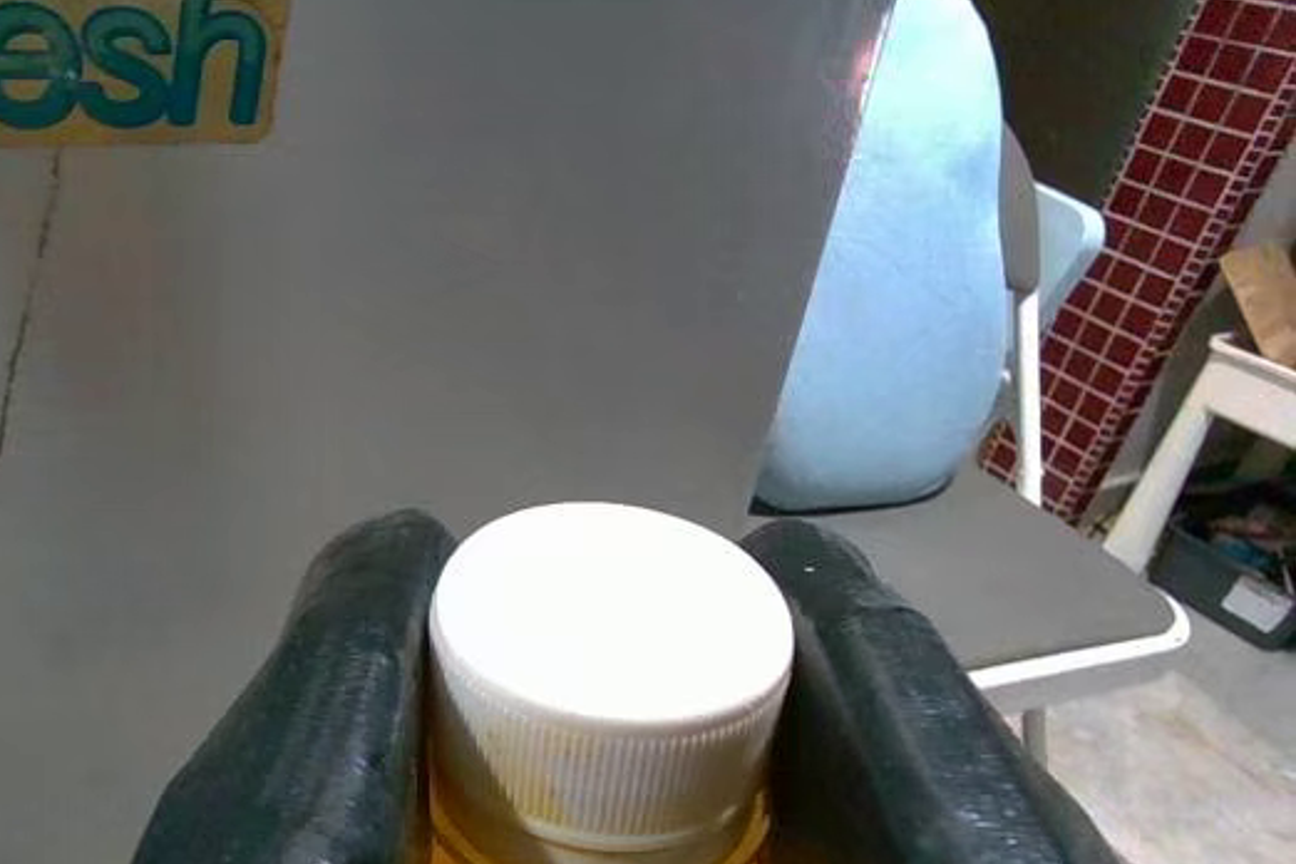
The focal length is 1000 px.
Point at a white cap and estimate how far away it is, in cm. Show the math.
Pixel: (612, 641)
Endpoints: (435, 700), (780, 700)
Size in the image = 780 − 435 = 345 px
Actual size ≈ 2.5 cm
Depth = focal length × actual size ÷ size in the image = 1000 × 2.5 ÷ 345 = 7.2 cm
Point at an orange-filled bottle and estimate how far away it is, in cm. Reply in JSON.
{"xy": [639, 857], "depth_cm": 7.4}
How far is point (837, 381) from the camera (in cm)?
86.1
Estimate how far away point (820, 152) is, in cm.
38.5
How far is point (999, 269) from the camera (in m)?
0.912
